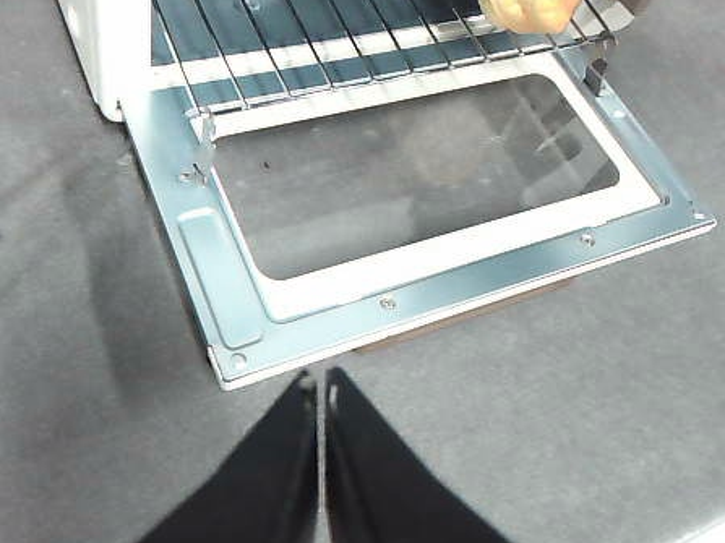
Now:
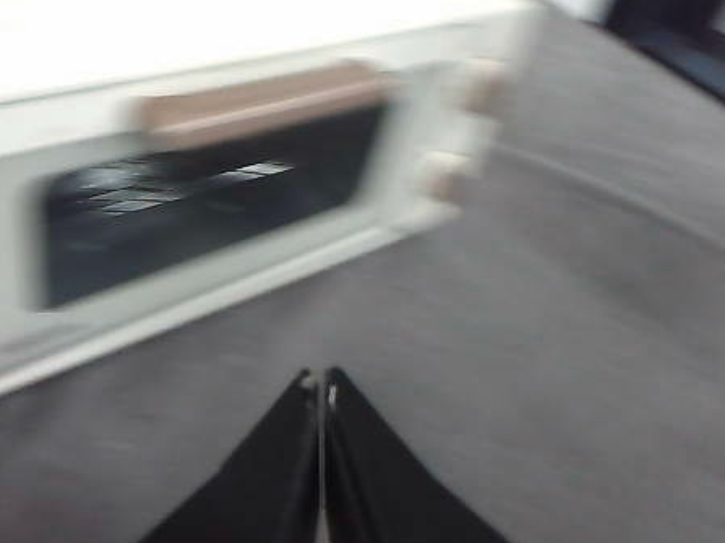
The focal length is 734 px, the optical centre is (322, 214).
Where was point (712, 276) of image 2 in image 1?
out of view
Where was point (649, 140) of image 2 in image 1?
out of view
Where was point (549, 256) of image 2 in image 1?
out of view
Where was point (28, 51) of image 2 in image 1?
out of view
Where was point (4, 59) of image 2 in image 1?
out of view
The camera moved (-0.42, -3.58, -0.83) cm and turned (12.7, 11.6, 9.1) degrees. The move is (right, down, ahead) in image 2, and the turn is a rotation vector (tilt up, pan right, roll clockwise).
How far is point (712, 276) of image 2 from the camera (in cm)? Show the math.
Match in image 1: out of view, so can't triangulate
Estimated depth ≈ 65.3 cm
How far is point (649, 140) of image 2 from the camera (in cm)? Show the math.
Match in image 1: out of view, so can't triangulate
Estimated depth ≈ 81.6 cm
